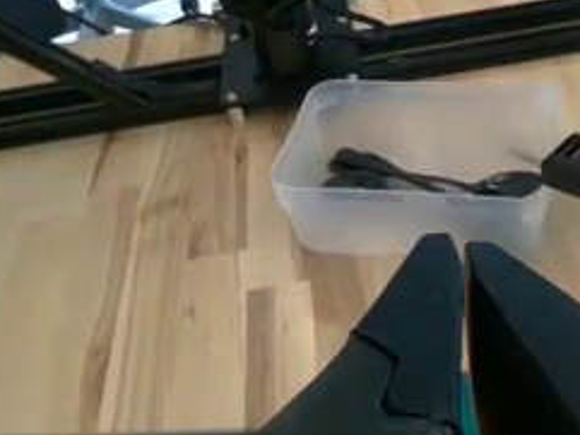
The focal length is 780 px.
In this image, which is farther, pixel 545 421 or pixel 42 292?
pixel 42 292

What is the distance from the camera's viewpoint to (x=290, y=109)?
0.697 m

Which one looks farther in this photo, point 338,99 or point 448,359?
point 338,99

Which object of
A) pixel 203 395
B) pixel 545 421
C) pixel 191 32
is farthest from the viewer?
pixel 191 32

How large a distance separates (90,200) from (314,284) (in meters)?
0.217

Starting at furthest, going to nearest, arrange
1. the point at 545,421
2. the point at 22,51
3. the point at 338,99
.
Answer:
1. the point at 22,51
2. the point at 338,99
3. the point at 545,421

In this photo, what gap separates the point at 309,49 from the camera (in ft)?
2.222

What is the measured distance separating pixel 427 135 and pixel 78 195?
28.6 cm

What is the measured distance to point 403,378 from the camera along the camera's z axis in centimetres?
6.6

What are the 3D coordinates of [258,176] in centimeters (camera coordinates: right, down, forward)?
(-2.3, -3.4, 63.6)

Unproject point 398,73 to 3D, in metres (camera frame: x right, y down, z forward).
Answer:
(0.099, -0.131, 0.693)

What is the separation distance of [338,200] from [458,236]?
0.276ft

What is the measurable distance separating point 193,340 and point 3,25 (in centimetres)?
31.7

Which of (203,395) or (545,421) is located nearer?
(545,421)

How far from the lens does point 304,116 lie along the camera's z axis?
58.0 centimetres

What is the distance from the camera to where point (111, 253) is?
0.601 m

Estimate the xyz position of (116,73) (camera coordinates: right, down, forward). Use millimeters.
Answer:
(-149, -128, 702)

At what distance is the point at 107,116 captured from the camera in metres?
0.719

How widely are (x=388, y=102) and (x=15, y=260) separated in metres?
0.304

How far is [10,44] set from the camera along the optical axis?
66.2 centimetres

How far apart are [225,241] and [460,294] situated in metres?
0.507

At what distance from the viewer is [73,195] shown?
2.173 ft

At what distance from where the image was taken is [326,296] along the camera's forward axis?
0.529m
